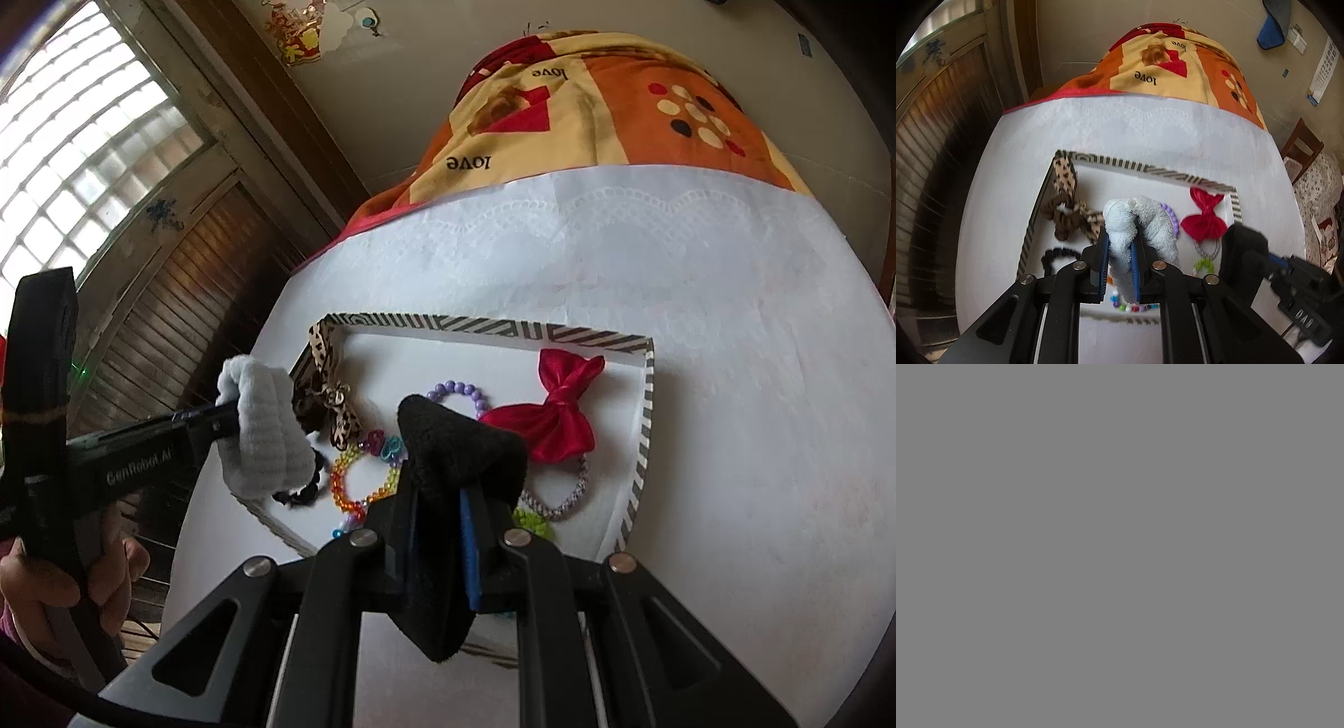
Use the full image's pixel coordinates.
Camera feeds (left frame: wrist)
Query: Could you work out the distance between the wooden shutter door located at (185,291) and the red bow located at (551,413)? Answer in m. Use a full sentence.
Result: As the crow flies, the wooden shutter door located at (185,291) to the red bow located at (551,413) is 0.561 m.
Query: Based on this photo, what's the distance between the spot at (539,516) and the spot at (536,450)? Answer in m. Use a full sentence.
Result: The distance of the spot at (539,516) from the spot at (536,450) is about 0.044 m.
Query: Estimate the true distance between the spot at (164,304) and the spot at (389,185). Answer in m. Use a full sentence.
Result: Going straight from the spot at (164,304) to the spot at (389,185) covers 0.556 m.
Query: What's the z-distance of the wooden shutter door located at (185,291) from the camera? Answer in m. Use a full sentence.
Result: The wooden shutter door located at (185,291) appears at a camera distance of 0.442 m.
